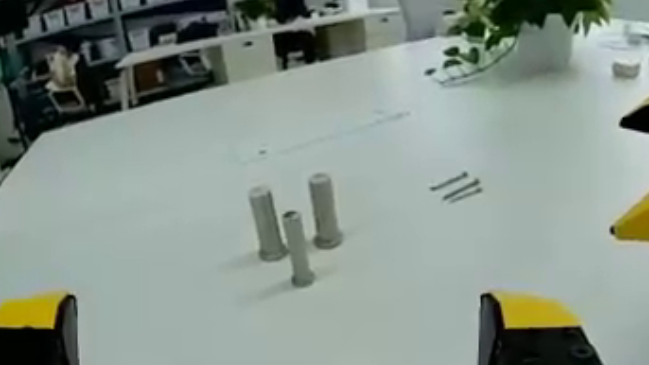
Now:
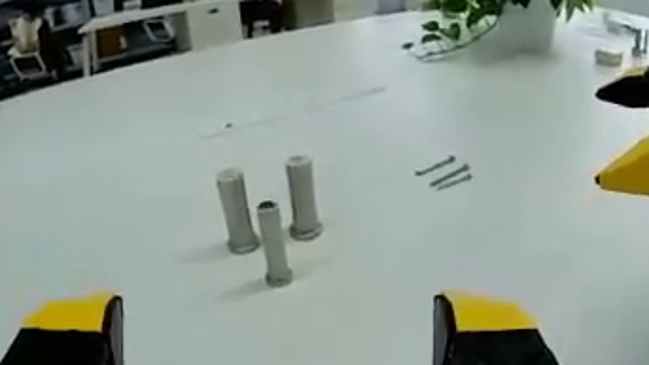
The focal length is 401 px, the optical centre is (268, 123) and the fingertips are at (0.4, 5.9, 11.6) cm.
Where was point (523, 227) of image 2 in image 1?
[529, 234]
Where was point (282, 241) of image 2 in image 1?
[304, 247]
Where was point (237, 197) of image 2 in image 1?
[266, 211]
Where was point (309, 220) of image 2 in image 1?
[331, 230]
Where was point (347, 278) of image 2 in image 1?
[363, 280]
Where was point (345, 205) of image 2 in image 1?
[367, 217]
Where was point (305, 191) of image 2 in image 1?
[327, 205]
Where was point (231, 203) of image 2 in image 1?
[261, 216]
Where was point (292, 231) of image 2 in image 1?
[316, 241]
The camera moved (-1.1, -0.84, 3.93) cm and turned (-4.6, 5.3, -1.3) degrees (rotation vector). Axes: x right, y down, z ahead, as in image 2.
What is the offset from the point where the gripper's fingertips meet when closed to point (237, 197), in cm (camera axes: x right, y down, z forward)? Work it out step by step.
Match in image 1: (266, 211)
Lens distortion: small
Corrected for the turn = (266, 211) rotated by (4.6, -5.3, 1.3) degrees = (227, 178)
Disparity in y = 178 - 197 = -19 px
Pixels from centre = 178 - 123 = 55 px
Depth = (focal length * move down - pixels from centre * move ahead) / disparity = (401 * (-0.84) - 55 * 3.93) / (-19) = (-336.84 - 216.15) / (-19) = -552.99 / (-19) = 29.1 cm
Right of the camera = (x - centre x) * depth / focal length = (237 - 268) * 29.1 / 401 = -2.2 cm
Down from the camera = (y - centre y) * depth / focal length = (197 - 123) * 29.1 / 401 = 5.4 cm
From the fingertips = (right, down, depth) - fingertips = (-2.2, 5.4, 29.1) - (0.4, 5.9, 11.6) = (-2.6, -0.5, 17.5) cm
Is that point where the fingertips would close? no
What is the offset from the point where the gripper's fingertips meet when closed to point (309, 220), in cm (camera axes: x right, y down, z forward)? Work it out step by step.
Match in image 1: (331, 230)
Lens distortion: too large to triangulate
Depth by eye: about 29.9 cm
Right of the camera: about 3.1 cm
Down from the camera: about 7.4 cm
From the fingertips = (right, down, depth) - fingertips = (3.1, 7.4, 29.9) - (0.4, 5.9, 11.6) = (2.7, 1.5, 18.3) cm
Is that point where the fingertips would close? no
